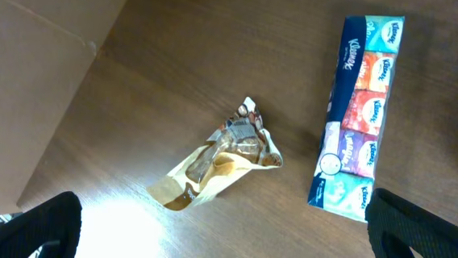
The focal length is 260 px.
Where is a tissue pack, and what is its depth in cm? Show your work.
Pixel: (356, 117)
Endpoints: (336, 214), (377, 15)
Apparent span = √((377 - 336)² + (214 - 15)²) = 203 px
Actual span ≈ 26.5 cm
Distance = focal length × actual span / apparent span = 260 × 26.5 / 203 = 33.9 cm
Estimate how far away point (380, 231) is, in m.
0.08
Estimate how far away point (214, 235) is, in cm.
41.8
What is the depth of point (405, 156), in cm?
35.6
